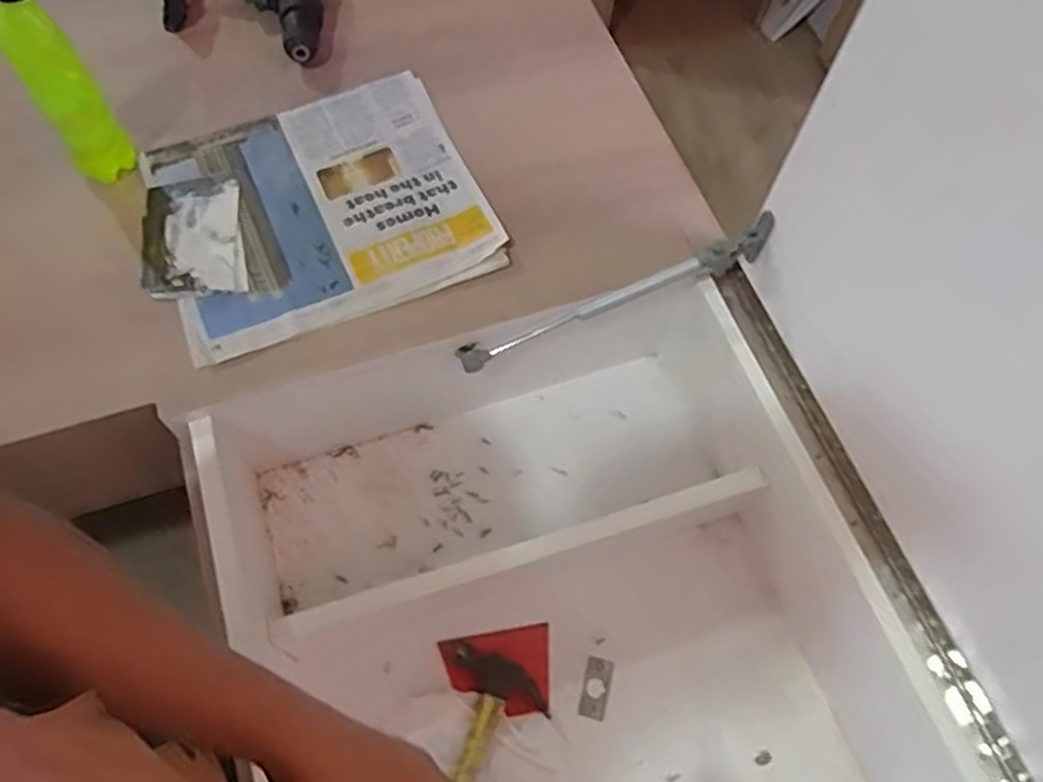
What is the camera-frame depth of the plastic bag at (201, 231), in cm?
77.4
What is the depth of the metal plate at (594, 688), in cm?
76.2
